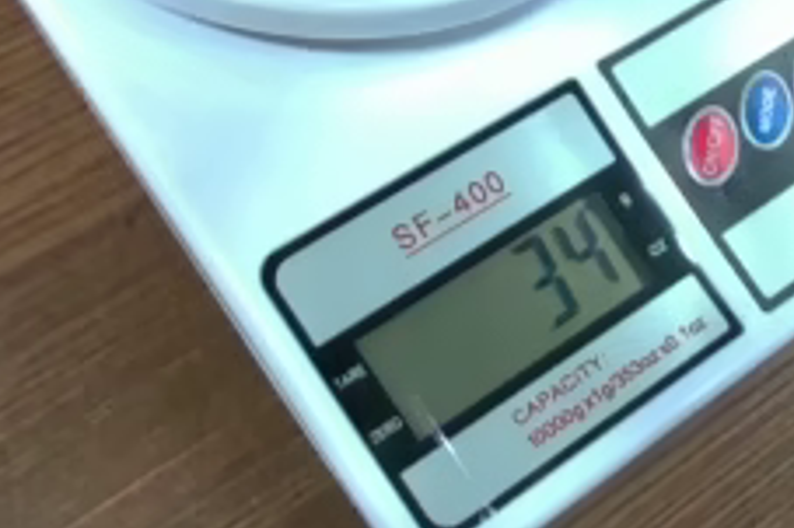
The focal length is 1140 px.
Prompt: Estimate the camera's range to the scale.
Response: roughly 205 millimetres

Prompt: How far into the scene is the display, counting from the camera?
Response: roughly 199 millimetres

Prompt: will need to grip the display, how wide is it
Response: roughly 20 millimetres

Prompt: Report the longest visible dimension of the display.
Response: roughly 49 millimetres

